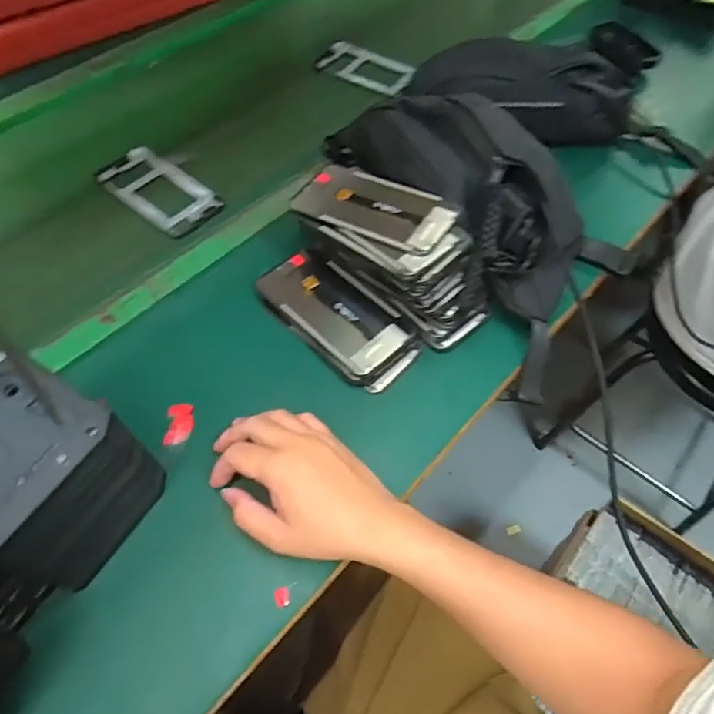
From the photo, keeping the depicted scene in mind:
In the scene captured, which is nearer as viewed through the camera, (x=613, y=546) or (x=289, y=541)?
(x=289, y=541)

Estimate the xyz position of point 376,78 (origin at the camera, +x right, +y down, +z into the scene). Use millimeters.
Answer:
(28, -405, 768)

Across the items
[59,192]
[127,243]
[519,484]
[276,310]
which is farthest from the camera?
[519,484]

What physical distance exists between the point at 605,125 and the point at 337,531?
1.838 feet

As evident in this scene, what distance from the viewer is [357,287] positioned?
0.525 meters

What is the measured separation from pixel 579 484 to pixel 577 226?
92.9 cm

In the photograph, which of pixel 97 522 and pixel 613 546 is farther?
pixel 613 546

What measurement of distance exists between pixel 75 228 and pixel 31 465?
405 millimetres

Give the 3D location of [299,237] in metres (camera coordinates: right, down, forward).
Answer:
(-0.062, -0.128, 0.570)

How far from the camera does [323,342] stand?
0.494 m

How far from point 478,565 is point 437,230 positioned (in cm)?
27.8

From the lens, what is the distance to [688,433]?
4.302 feet

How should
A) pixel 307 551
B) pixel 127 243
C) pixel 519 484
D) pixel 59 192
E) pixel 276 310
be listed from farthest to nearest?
pixel 519 484, pixel 59 192, pixel 127 243, pixel 276 310, pixel 307 551

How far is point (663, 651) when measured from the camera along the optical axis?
0.348 meters

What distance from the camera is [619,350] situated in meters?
1.361

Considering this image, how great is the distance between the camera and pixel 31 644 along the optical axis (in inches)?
14.95

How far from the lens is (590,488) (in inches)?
50.32

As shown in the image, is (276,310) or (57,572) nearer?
(57,572)

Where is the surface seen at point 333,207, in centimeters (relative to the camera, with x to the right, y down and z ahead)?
(-2.2, -14.5, 51.3)

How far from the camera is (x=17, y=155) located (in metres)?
0.741

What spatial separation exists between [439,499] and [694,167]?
2.573 ft

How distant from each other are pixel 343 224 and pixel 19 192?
520mm

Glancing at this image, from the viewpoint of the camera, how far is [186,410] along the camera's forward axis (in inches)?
18.59
